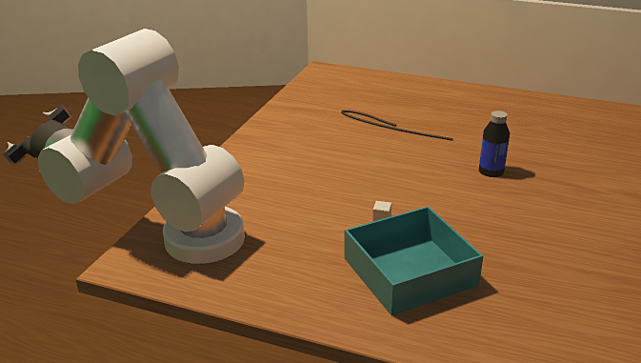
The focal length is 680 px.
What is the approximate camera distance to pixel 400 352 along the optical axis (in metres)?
0.95

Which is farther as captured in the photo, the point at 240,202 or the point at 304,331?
the point at 240,202

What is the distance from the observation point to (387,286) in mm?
1001

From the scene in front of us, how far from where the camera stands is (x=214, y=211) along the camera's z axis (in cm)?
109.9

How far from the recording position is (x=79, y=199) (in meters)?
1.14

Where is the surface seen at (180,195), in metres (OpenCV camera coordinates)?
(-0.218, 0.022, 1.069)

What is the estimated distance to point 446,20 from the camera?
1.71 metres

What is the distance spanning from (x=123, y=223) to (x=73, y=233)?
196mm

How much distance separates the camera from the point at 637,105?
1.64 m

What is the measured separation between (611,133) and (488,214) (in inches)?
18.34

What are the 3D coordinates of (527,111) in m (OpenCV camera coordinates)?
(0.488, -0.164, 1.610)

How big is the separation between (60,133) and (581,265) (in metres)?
0.91

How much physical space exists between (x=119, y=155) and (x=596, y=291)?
2.658ft

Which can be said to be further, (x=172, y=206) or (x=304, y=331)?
(x=172, y=206)

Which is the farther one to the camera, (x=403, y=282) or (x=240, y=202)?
(x=240, y=202)

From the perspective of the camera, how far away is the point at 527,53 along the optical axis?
1676 millimetres

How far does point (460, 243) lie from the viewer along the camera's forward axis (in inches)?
42.71
